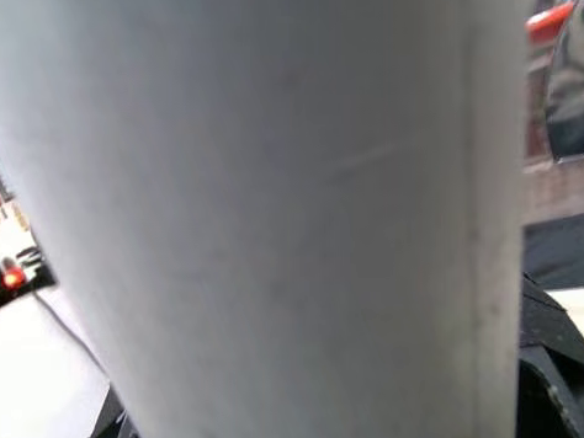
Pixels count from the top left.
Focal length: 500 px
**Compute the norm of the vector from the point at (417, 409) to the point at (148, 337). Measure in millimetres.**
36

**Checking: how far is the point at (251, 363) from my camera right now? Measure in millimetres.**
62

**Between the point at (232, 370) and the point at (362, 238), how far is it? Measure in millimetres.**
23

